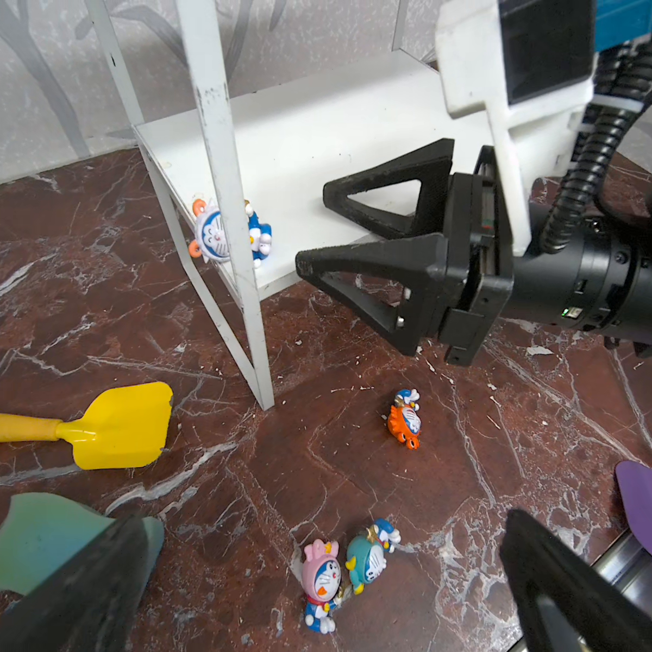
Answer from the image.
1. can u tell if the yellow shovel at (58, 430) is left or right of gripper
Left
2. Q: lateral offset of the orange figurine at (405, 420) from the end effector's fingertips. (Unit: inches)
2.9 in to the right
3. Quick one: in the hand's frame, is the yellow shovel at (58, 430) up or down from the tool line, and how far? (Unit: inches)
5.3 in down
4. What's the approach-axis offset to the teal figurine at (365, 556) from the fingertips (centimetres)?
10.7 cm
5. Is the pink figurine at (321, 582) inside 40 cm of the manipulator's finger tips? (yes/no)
Yes
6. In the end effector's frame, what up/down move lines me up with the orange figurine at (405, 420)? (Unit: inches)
5.0 in down
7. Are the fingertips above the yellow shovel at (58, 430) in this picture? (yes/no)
No
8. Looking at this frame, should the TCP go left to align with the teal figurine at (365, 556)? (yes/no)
No
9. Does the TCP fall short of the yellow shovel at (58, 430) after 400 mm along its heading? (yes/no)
No
